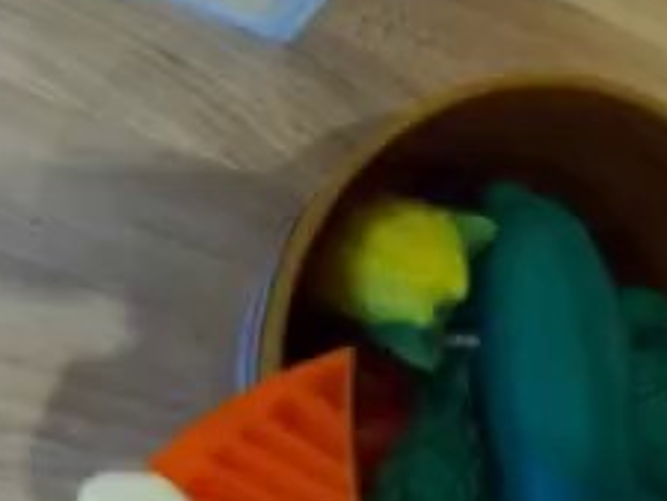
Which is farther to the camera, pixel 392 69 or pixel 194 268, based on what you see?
pixel 392 69

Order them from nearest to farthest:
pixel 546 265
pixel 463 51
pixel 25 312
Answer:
pixel 546 265, pixel 25 312, pixel 463 51

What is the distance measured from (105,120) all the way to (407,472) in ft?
0.464

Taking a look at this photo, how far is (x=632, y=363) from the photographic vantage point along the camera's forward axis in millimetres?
255

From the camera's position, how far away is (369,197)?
26.3cm

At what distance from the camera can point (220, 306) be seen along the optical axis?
319 mm

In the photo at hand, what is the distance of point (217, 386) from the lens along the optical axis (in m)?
0.315

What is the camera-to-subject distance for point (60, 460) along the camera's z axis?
0.300 metres

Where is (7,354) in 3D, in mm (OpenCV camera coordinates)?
(-90, 29, 300)

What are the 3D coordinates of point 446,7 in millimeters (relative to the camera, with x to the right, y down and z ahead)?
(36, -76, 351)

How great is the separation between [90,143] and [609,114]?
145 millimetres

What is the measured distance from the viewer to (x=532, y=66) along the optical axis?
357mm

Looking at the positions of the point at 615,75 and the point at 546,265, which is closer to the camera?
the point at 546,265

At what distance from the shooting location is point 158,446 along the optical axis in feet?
1.005

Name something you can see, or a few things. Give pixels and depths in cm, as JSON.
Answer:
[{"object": "dark green vegetable", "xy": [555, 422], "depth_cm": 22.6}, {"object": "bucket", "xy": [541, 363], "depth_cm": 22.9}]

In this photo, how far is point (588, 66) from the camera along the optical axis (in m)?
0.363

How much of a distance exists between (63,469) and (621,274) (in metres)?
0.166

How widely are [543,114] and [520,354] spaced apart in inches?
2.52
